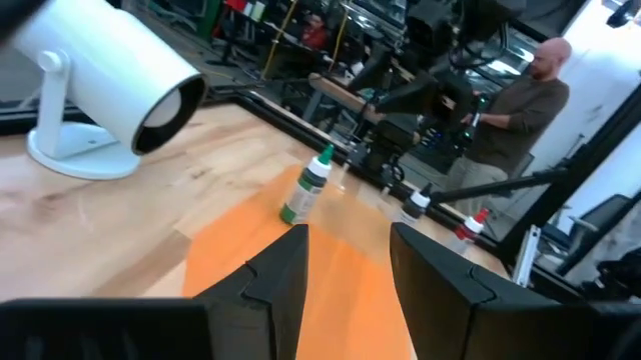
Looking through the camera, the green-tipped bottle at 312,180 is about 0.424 m away.
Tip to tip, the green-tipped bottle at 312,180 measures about 0.123 m.
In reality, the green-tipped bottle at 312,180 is 0.033 m wide.
